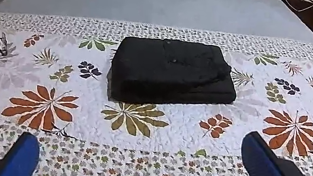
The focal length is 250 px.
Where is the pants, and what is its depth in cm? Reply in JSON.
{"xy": [171, 70], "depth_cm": 62.1}
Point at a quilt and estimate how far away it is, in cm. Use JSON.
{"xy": [58, 125], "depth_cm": 50.4}
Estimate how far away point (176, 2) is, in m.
1.284
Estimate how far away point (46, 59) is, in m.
0.733
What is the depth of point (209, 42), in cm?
93.1
